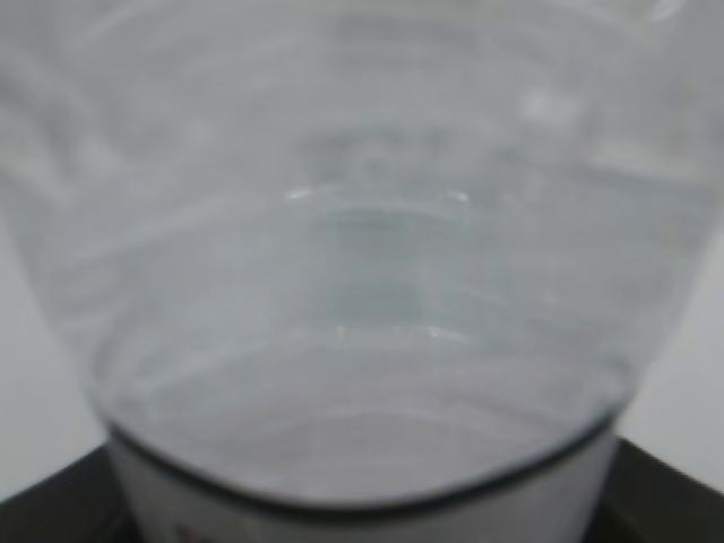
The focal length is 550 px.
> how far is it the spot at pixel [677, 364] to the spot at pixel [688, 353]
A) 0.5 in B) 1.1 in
A) 0.5 in
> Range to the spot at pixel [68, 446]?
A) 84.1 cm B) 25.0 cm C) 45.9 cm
B) 25.0 cm
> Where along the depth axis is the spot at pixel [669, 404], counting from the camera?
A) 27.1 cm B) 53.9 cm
A) 27.1 cm
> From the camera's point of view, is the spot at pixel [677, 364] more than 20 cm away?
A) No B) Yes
B) Yes
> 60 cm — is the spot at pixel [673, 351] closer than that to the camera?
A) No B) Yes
B) Yes
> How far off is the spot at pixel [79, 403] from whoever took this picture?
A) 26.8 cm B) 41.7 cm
A) 26.8 cm
